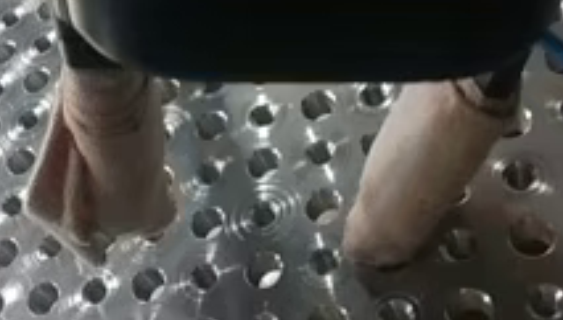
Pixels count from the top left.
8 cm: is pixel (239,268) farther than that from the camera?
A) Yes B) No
A
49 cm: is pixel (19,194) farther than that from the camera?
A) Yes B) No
B
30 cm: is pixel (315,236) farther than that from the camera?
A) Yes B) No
B
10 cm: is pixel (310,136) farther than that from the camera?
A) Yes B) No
A
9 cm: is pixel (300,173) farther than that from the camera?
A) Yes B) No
A
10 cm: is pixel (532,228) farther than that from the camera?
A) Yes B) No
A
